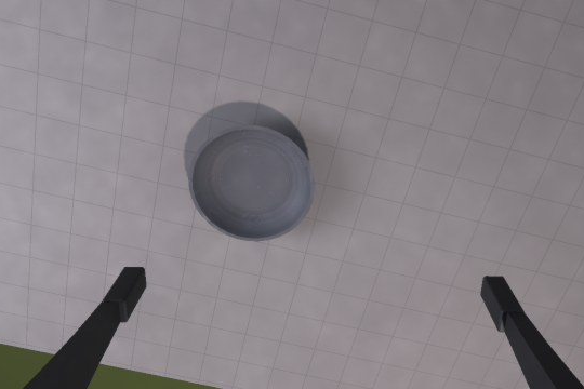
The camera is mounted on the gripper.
Tell me whether the jaws would still fall short of the bowl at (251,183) once pushed 350 mm along their axis.
Answer:
no
The gripper needs to line up with the bowl; what side-to-side move does that take?
Answer:
left: 56 mm
Need the left-right offset of the surface at (8,66) wrt the fingertips.
Answer:
left: 240 mm
For the next grasp on the surface at (4,250), shift left or shift right?
Answer:
left
From the tips of the fingers, how far forward along the approach axis is the surface at (8,66)?
Answer:
approx. 277 mm
Along the gripper's forward direction, how far do the fingertips have left to the surface at (4,250)?
Answer:
approx. 284 mm
